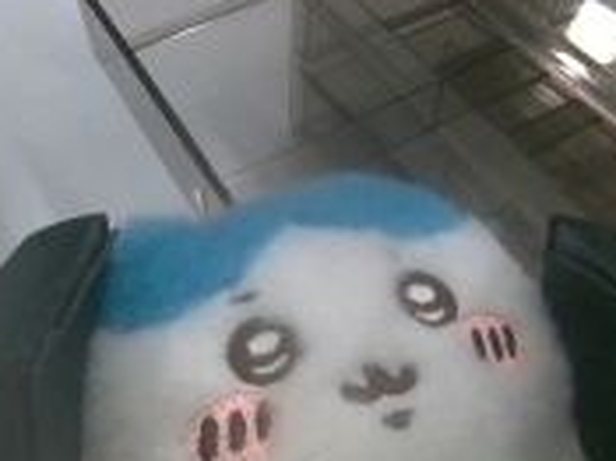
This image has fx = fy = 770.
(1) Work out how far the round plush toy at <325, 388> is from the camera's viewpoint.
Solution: 7.0 cm
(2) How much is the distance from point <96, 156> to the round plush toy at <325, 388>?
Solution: 23.6 cm
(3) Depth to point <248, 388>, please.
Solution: 6.9 cm
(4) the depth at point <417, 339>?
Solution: 7.3 cm
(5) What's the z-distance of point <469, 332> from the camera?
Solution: 7.7 cm
